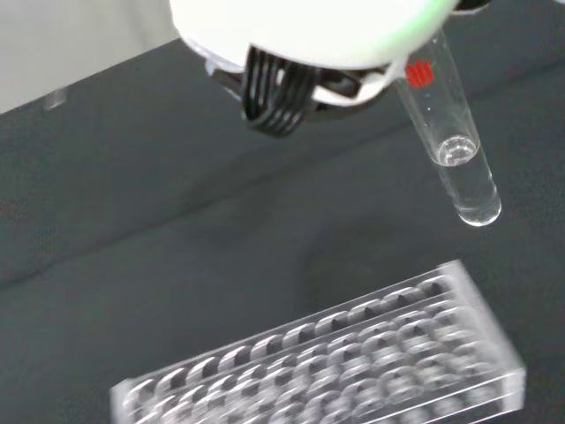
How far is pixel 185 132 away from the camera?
63.7cm

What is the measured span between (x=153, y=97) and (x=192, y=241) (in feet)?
0.834

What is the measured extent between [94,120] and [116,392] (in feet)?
1.252

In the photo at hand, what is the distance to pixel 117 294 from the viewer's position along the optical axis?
0.520 m

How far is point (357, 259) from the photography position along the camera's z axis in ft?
1.524

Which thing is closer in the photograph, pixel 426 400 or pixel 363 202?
pixel 426 400

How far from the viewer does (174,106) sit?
672 millimetres

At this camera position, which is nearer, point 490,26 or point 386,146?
point 386,146

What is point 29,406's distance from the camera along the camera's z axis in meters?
0.475

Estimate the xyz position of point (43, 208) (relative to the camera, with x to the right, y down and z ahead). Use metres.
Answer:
(-0.279, -0.006, 0.629)

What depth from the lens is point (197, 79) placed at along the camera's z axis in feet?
2.271

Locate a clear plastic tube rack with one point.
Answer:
(339, 362)

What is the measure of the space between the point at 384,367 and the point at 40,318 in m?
0.341

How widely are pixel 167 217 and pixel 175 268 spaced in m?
0.067

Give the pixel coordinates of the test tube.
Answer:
(454, 147)

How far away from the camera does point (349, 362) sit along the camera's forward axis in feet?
1.307

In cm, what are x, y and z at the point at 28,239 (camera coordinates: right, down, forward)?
(-28.5, 3.0, 60.5)

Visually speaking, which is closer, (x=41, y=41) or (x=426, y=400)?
(x=426, y=400)

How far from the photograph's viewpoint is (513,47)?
562 mm
